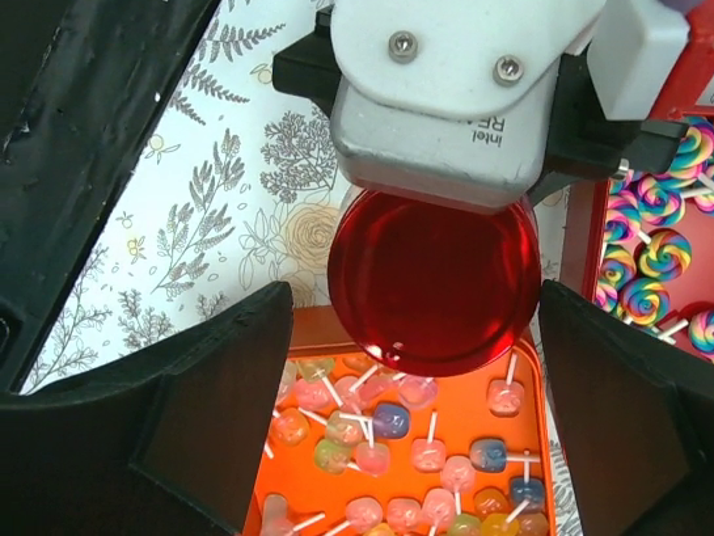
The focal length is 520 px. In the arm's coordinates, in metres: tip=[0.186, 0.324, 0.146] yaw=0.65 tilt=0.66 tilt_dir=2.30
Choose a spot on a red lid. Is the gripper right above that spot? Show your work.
Red lid: at (435, 283)
Where the gripper would land: (414, 293)
Gap right in the image: about 0.006 m
Gap up in the image: about 0.004 m
Image right, in the arm's axes = (cos(yaw), sin(yaw)) = (cos(0.65), sin(0.65)) = (0.796, 0.605)
Image up, in the arm's axes = (-sin(yaw), cos(yaw)) = (-0.605, 0.796)
Move = gap right * image right + gap up * image up = 0.006 * (0.796, 0.605) + 0.004 * (-0.605, 0.796) = (0.002, 0.007) m
Target = tip + move = (0.186, 0.324) + (0.002, 0.007) = (0.188, 0.331) m
Length of the move = sqrt(0.002^2 + 0.007^2) = 0.007 m
Lined up (within 0.02 m)? 0.007 < 0.02, so yes
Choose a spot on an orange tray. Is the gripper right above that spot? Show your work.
Orange tray: at (312, 490)
Where the gripper would land: (414, 293)
Gap right in the image: about -0.075 m
Gap up in the image: about -0.183 m
Image right, in the arm's axes = (cos(yaw), sin(yaw)) = (cos(0.65), sin(0.65)) = (0.796, 0.605)
Image up, in the arm's axes = (-sin(yaw), cos(yaw)) = (-0.605, 0.796)
Move = gap right * image right + gap up * image up = -0.075 * (0.796, 0.605) + (-0.183) * (-0.605, 0.796) = (0.051, -0.191) m
Target = tip + move = (0.186, 0.324) + (0.051, -0.191) = (0.237, 0.133) m
Length of the move = sqrt(0.051^2 + (-0.191)^2) = 0.198 m
Lined up (within 0.02 m)? 0.198 >= 0.02, so no
